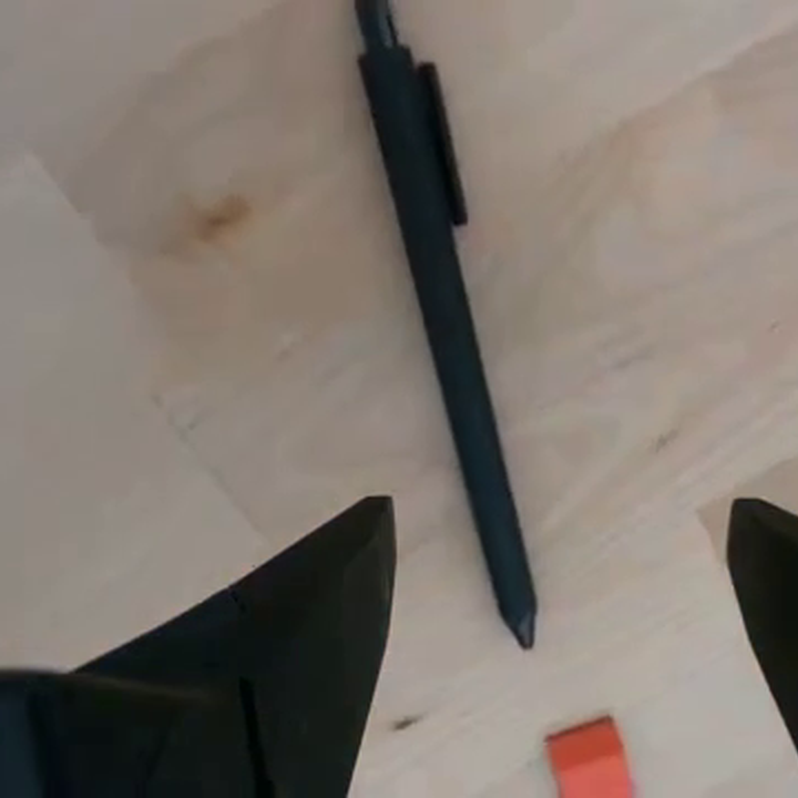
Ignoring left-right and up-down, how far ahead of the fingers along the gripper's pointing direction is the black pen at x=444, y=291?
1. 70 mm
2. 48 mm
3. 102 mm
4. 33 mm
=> 2
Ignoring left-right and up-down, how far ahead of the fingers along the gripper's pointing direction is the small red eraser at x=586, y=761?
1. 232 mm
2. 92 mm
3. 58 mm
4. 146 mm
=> 3
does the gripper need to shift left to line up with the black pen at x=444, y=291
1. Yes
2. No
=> 1
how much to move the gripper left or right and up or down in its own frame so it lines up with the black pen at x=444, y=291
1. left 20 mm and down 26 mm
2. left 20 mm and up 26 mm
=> 2
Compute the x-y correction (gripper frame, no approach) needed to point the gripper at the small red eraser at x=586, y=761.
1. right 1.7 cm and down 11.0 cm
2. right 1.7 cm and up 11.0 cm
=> 1
